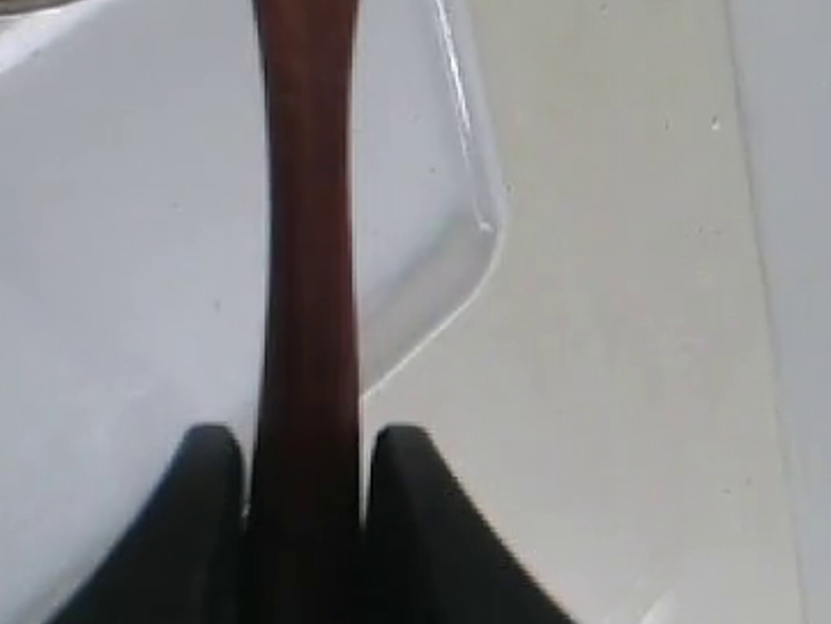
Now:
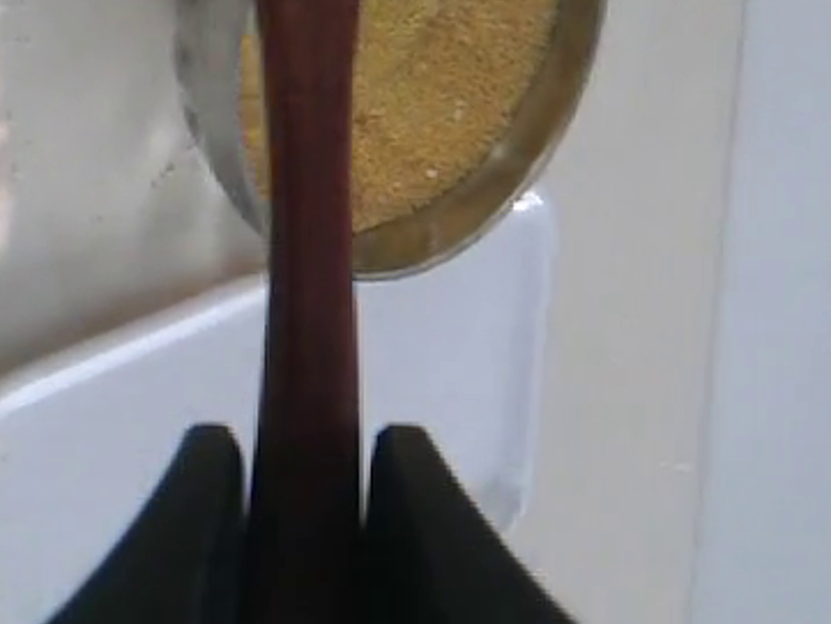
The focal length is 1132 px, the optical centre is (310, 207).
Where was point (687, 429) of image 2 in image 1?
[699, 79]
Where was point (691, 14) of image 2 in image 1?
out of view
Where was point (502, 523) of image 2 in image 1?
[469, 252]
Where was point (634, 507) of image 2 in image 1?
[648, 187]
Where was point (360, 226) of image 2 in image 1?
out of view
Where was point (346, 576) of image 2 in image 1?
on the gripper
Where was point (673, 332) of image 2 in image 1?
out of view
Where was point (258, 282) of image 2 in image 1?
out of view
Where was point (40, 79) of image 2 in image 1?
out of view
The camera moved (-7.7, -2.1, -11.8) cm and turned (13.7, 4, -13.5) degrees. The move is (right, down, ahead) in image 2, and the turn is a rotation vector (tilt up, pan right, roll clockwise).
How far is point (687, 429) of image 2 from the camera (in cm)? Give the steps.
Same point in image 1: (699, 79)
Lens distortion: small
Corrected for the turn = (699, 79) rotated by (-13.7, -4, 13.5) degrees = (604, 433)
Shift in x = 604 - 687 = -83 px
Pixels from centre = 604 - 310 = 294 px
Depth = (focal length × move right - pixels from centre × move ahead) / shift = (1132 × (-7.7) - 294 × (-11.8)) / (-83) = (-8716.4 - (-3469.2)) / (-83) = -5247.2 / (-83) = 63.2 cm
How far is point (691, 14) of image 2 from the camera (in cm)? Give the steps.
Same point in image 1: out of view, so can't triangulate
Estimated depth ≈ 49.0 cm
